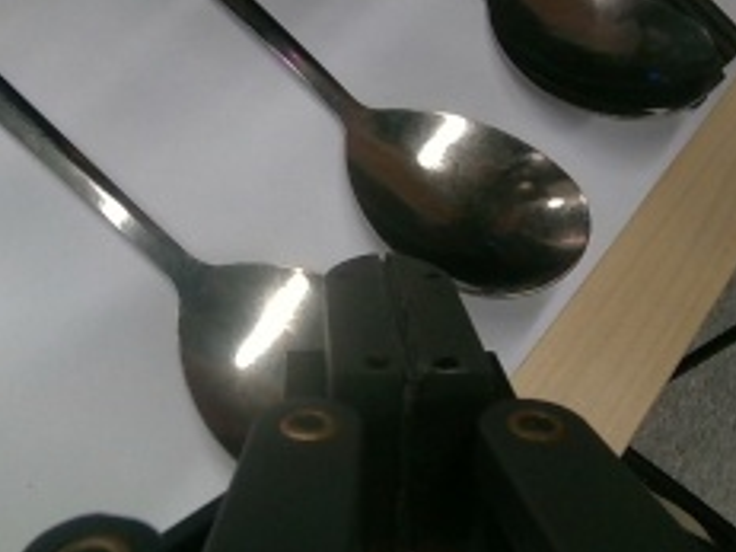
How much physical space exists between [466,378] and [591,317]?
0.10 m

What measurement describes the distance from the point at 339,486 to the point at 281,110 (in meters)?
0.10

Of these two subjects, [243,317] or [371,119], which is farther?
[371,119]

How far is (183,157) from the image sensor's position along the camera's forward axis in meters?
0.13

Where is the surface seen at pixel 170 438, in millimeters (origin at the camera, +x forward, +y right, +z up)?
(118, -34, -28)

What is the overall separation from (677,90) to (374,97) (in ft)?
0.21

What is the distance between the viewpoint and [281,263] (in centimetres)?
13.3

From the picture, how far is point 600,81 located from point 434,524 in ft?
0.36

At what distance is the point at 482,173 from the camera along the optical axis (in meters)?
0.14

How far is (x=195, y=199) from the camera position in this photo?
0.428 ft

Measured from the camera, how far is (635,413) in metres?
0.17

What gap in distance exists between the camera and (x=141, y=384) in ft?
0.39

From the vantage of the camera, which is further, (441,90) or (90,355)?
(441,90)

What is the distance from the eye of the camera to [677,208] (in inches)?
7.30

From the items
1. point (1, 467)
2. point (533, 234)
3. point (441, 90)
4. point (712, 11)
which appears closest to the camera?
point (1, 467)

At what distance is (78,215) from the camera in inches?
4.82

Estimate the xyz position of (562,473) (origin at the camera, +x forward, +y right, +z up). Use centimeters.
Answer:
(6.6, 1.8, -1.9)

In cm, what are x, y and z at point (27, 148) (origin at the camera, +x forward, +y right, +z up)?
(12.3, -6.3, 2.4)

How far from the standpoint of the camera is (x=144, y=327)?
121 mm

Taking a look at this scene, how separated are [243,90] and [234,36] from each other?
13 millimetres

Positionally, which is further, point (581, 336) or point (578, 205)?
point (581, 336)

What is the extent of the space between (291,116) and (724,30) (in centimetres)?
11.5

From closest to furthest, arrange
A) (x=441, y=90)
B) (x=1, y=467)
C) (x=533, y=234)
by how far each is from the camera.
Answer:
(x=1, y=467), (x=533, y=234), (x=441, y=90)
